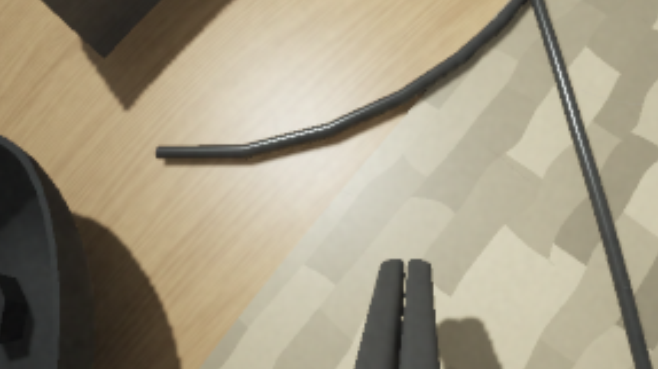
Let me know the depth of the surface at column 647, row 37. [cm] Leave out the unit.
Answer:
14.7
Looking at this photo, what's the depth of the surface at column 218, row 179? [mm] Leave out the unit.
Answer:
177
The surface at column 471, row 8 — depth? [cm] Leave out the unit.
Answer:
17.0
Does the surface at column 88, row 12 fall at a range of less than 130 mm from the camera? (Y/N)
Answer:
N.
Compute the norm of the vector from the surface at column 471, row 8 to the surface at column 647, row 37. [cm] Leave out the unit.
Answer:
6.7
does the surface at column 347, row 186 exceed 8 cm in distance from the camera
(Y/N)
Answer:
Y.
